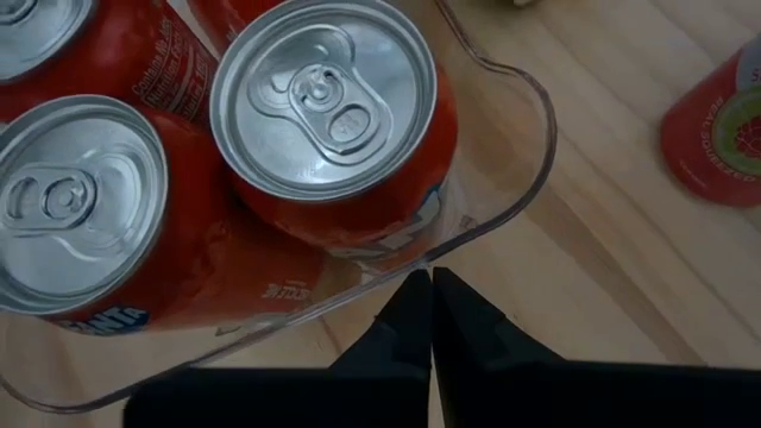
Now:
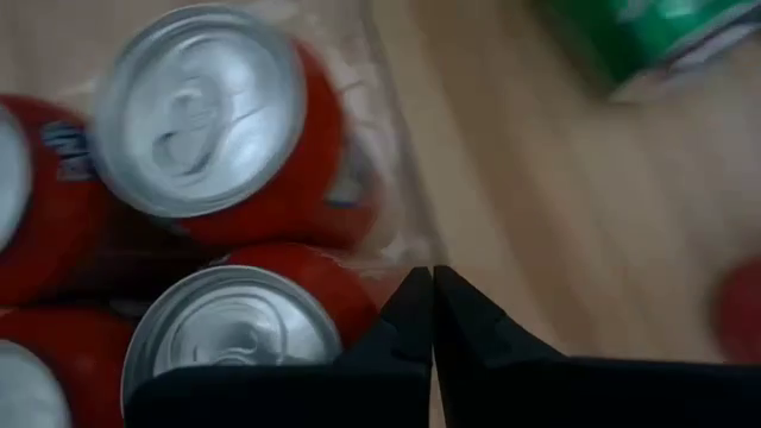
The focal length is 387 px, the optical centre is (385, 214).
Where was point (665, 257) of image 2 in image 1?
[596, 123]
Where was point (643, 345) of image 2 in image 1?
[604, 203]
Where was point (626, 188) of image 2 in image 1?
[544, 77]
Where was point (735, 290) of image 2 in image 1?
[662, 129]
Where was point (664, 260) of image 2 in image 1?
[596, 126]
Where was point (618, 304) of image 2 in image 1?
[570, 175]
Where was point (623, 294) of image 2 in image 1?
[571, 164]
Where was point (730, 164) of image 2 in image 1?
[623, 34]
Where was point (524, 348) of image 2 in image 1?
on the gripper
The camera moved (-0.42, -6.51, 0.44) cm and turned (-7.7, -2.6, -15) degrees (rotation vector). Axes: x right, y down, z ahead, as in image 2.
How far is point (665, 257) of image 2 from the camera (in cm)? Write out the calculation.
In image 1: (596, 123)
Lens distortion: small
Corrected for the turn = (596, 123) rotated by (7.7, 2.6, 15) degrees = (651, 128)
Shift in y = 128 - 257 = -129 px
Pixels from centre = 128 - 214 = -86 px
Depth = (focal length · move down - pixels from centre · move ahead) / shift = (387 · (-6.51) - (-86) · 0.44) / (-129) = (-2519.37 - (-37.84)) / (-129) = -2481.53 / (-129) = 19.2 cm
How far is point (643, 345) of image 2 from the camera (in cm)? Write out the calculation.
In image 1: (604, 203)
Lens distortion: small
Corrected for the turn = (604, 203) rotated by (7.7, 2.6, 15) degrees = (630, 212)
Shift in y = 212 - 345 = -133 px
Pixels from centre = 212 - 214 = -2 px
Depth = (focal length · move down - pixels from centre · move ahead) / shift = (387 · (-6.51) - (-2) · 0.44) / (-133) = (-2519.37 - (-0.88)) / (-133) = -2518.49 / (-133) = 18.9 cm
